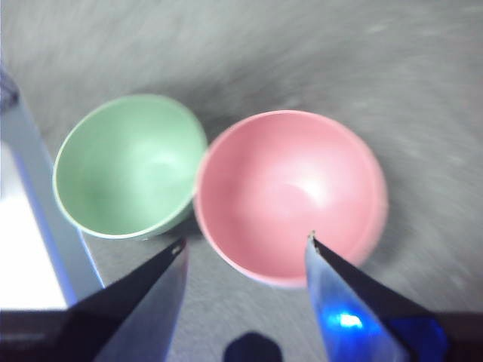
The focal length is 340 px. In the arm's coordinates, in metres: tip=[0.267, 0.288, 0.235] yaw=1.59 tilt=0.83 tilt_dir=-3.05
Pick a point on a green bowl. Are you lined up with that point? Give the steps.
Green bowl: pixel (129, 163)
Spot straight below the gripper: (262, 305)
Error right in the picture ≈ -0.150 m
Error up in the picture ≈ 0.154 m
Picture right, in the arm's axes = (cos(yaw), sin(yaw)) = (cos(1.59), sin(1.59)) = (-0.019, 1.000)
Picture up, in the arm's axes = (-sin(yaw), cos(yaw)) = (-1.000, -0.019)
Move = error right × picture right + error up × picture up = -0.150 × (-0.019, 1.000) + 0.154 × (-1.000, -0.019) = (-0.151, -0.153) m
Goal = tip + move = (0.267, 0.288) + (-0.151, -0.153) = (0.116, 0.135) m
Length of the move = √((-0.151)² + (-0.153)²) = 0.215 m
Lined up (within 0.02 m)? 0.215 ≥ 0.02, so no
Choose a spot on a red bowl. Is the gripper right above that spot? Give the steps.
Red bowl: pixel (290, 192)
Spot straight below the gripper: (262, 305)
Error right in the picture ≈ 0.031 m
Error up in the picture ≈ 0.105 m
Picture right, in the arm's axes = (cos(yaw), sin(yaw)) = (cos(1.59), sin(1.59)) = (-0.019, 1.000)
Picture up, in the arm's axes = (-sin(yaw), cos(yaw)) = (-1.000, -0.019)
Move = error right × picture right + error up × picture up = 0.031 × (-0.019, 1.000) + 0.105 × (-1.000, -0.019) = (-0.106, 0.029) m
Goal = tip + move = (0.267, 0.288) + (-0.106, 0.029) = (0.161, 0.317) m
Length of the move = √((-0.106)² + 0.029²) = 0.110 m
Lined up (within 0.02 m)? 0.110 ≥ 0.02, so no
